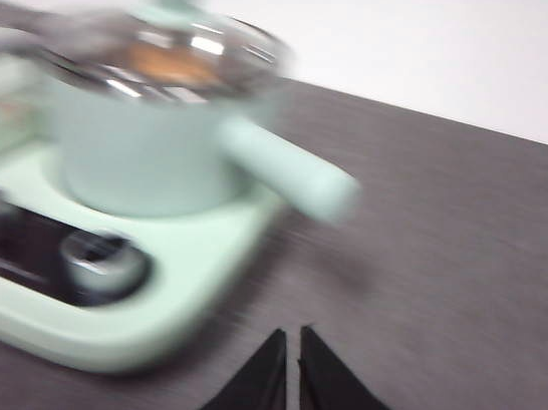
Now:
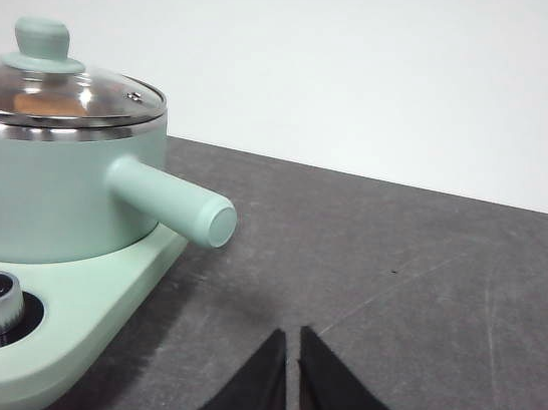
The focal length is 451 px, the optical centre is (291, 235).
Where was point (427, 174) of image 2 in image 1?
[545, 130]
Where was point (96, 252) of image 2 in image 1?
[204, 211]
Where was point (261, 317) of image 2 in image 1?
[358, 285]
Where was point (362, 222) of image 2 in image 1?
[468, 183]
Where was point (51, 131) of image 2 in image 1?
[167, 92]
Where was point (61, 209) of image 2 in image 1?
[174, 169]
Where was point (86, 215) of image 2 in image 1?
[197, 175]
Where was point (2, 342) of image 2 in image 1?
[122, 303]
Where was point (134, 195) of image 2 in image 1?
[246, 160]
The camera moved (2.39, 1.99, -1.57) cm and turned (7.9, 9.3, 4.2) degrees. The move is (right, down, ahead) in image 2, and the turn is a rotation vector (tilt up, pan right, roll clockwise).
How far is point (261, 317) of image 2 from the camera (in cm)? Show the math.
Same point in image 1: (358, 285)
Lens distortion: small
With the camera's turn undone = (358, 285) rotated by (-7.9, -9.3, -4.2) degrees = (291, 346)
Shift in x = 291 − 261 = 30 px
Pixels from centre = 291 − 291 = 0 px
Depth = (focal length × move right − pixels from centre × move ahead) / shift = (451 × 2.39 − 0 × (-1.57)) / 30 = (1077.89 − 0) / 30 = 1077.89 / 30 = 35.9 cm
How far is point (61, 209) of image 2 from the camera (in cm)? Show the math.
Same point in image 1: (174, 169)
Lens distortion: small
With the camera's turn undone = (174, 169) rotated by (-7.9, -9.3, -4.2) degrees = (91, 242)
Shift in y = 242 − 209 = 33 px
Pixels from centre = 242 − 235 = 7 px
Depth = (focal length × move down − pixels from centre × move ahead) / shift = (451 × 1.99 − 7 × (-1.57)) / 33 = (897.49 − (-10.99)) / 33 = 908.48 / 33 = 27.5 cm
